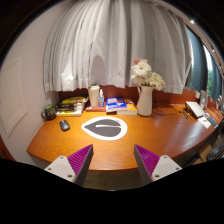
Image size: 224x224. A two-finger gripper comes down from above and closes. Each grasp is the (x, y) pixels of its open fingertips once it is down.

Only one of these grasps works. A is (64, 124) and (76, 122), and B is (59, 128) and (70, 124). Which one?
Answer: B

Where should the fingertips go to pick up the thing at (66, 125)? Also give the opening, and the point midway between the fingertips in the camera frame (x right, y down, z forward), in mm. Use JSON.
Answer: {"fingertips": [[59, 128], [70, 124]], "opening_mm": 79, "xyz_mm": [-295, 91, 482]}

